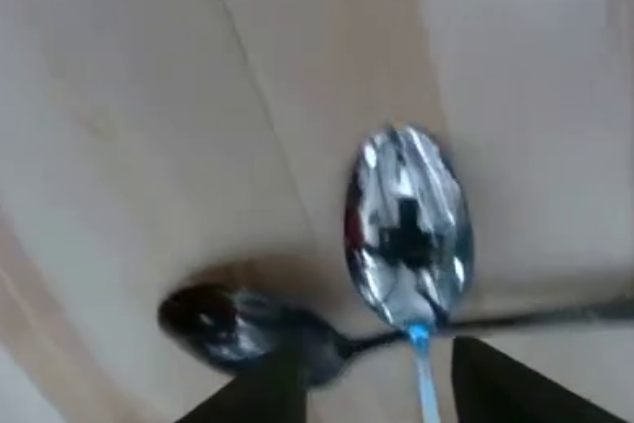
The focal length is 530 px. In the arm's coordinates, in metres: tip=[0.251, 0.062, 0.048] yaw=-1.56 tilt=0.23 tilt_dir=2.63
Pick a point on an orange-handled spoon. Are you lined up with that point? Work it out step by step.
Orange-handled spoon: at (407, 243)
Going straight down, the gripper lands at: (391, 254)
Error right in the picture ≈ 0.005 m
Error up in the picture ≈ 0.003 m
Picture right, in the arm's axes = (cos(yaw), sin(yaw)) = (cos(-1.56), sin(-1.56)) = (0.011, -1.000)
Picture up, in the arm's axes = (-sin(yaw), cos(yaw)) = (1.000, 0.011)
Move = error right × picture right + error up × picture up = 0.005 × (0.011, -1.000) + 0.003 × (1.000, 0.011) = (0.003, -0.005) m
New position = tip + move = (0.251, 0.062) + (0.003, -0.005) = (0.254, 0.057) m
Distance to move = √(0.003² + (-0.005)²) = 0.006 m
Lined up (within 0.02 m)? 0.006 < 0.02, so yes
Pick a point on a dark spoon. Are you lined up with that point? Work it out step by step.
Dark spoon: at (232, 323)
Going straight down, the gripper lands at: (391, 254)
Error right in the picture ≈ -0.047 m
Error up in the picture ≈ -0.027 m
Picture right, in the arm's axes = (cos(yaw), sin(yaw)) = (cos(-1.56), sin(-1.56)) = (0.011, -1.000)
Picture up, in the arm's axes = (-sin(yaw), cos(yaw)) = (1.000, 0.011)
Move = error right × picture right + error up × picture up = -0.047 × (0.011, -1.000) + (-0.027) × (1.000, 0.011) = (-0.028, 0.047) m
New position = tip + move = (0.251, 0.062) + (-0.028, 0.047) = (0.223, 0.109) m
Distance to move = √((-0.028)² + 0.047²) = 0.055 m
Lined up (within 0.02 m)? 0.055 ≥ 0.02, so no
